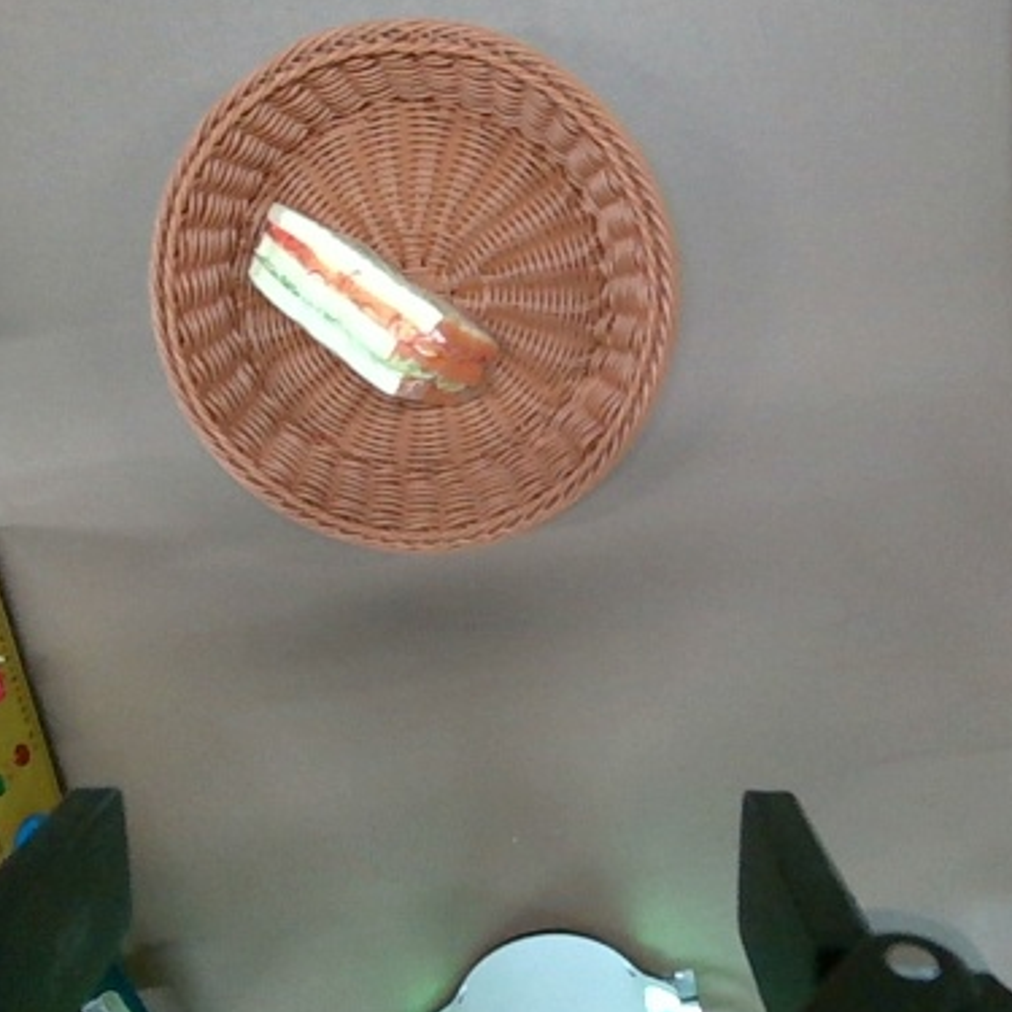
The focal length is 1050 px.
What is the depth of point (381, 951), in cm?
75.7
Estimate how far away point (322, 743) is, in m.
0.713
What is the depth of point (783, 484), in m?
0.673
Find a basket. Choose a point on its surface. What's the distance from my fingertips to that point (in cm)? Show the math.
Where the fingertips would meet: at (442, 808), depth ≈ 16.3 cm
Basket: at (568, 392), depth ≈ 63.3 cm
Ahead = object depth - fingertip depth = 63.3 - 16.3 = 47.0 cm
Right of the fingertips ≈ 4.1 cm
Down from the fingertips ≈ -10.1 cm
Distance = √(ahead² + right² + down²) = √(47.0² + 4.1² + (-10.1)²) = 48.2 cm
